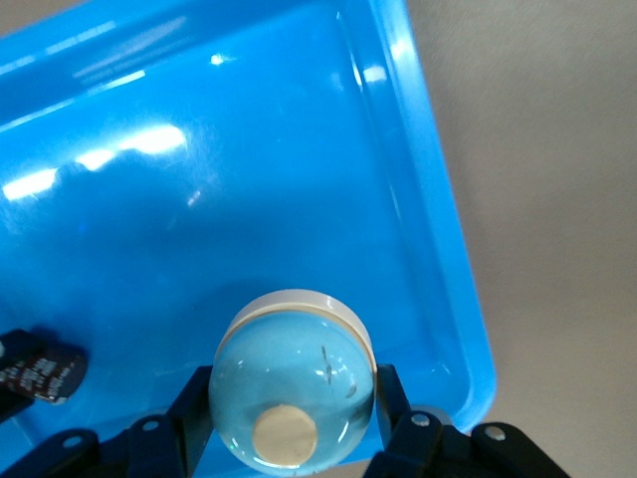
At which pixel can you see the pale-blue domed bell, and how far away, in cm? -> (292, 383), 12 centimetres
